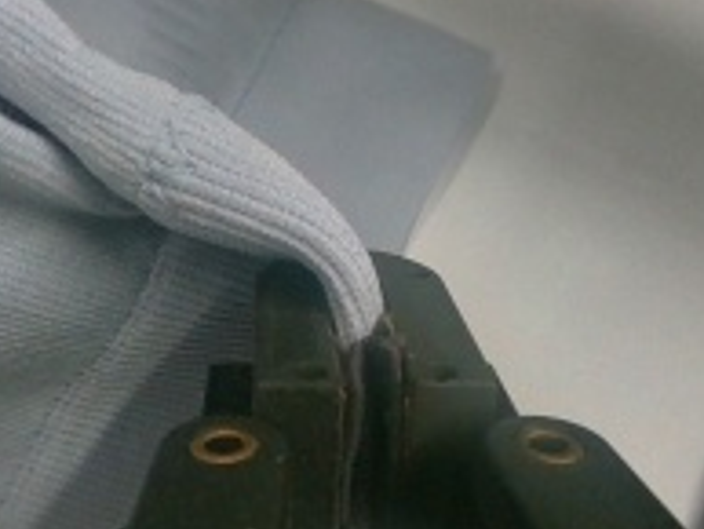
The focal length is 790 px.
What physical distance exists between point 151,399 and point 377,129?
10.4 centimetres

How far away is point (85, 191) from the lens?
12.1 cm

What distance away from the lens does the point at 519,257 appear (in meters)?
0.222

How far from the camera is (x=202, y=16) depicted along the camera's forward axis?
0.214 meters

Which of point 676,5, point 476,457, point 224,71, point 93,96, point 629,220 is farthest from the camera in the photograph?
point 676,5

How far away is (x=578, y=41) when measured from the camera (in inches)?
10.11

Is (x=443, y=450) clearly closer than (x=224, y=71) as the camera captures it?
Yes

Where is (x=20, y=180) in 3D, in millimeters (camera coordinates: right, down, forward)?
(-52, -13, 119)

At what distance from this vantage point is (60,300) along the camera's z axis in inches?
5.38

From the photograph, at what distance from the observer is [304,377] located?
85mm

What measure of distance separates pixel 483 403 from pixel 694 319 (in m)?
0.163

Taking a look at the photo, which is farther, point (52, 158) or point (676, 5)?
point (676, 5)

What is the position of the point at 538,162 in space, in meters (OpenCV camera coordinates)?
(0.053, -0.029, 0.236)

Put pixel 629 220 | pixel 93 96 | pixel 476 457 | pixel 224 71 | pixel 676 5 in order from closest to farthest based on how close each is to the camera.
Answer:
pixel 476 457 < pixel 93 96 < pixel 224 71 < pixel 629 220 < pixel 676 5

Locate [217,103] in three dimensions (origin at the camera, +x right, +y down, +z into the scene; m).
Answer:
(-0.036, -0.042, 0.206)

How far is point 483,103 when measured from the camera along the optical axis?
9.40 inches

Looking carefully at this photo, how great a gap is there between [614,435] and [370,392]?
0.136 m

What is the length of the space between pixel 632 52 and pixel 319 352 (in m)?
0.208

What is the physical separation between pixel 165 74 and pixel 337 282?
4.96 inches

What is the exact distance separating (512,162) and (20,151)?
0.500 feet

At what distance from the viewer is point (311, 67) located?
218mm

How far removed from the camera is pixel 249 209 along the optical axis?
102mm
